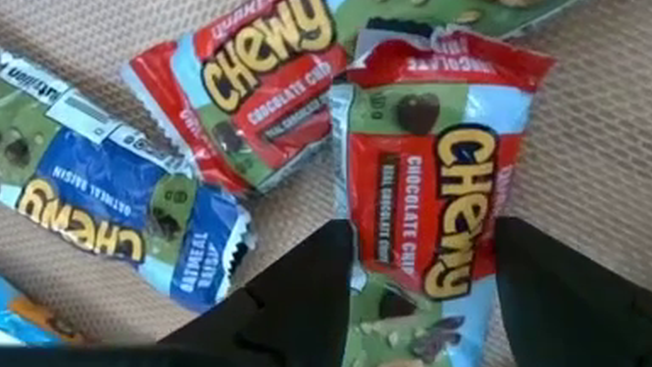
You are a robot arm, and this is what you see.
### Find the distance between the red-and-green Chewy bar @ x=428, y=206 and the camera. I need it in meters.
The camera is 0.100m from the red-and-green Chewy bar @ x=428, y=206.

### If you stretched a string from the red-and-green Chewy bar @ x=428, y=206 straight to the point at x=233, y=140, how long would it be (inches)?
They're about 1.8in apart.

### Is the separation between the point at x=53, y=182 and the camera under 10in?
yep

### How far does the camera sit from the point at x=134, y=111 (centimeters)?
Approximately 14.7cm.

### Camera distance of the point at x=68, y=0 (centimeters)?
14.5cm from the camera.

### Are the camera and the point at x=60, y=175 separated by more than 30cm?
nope

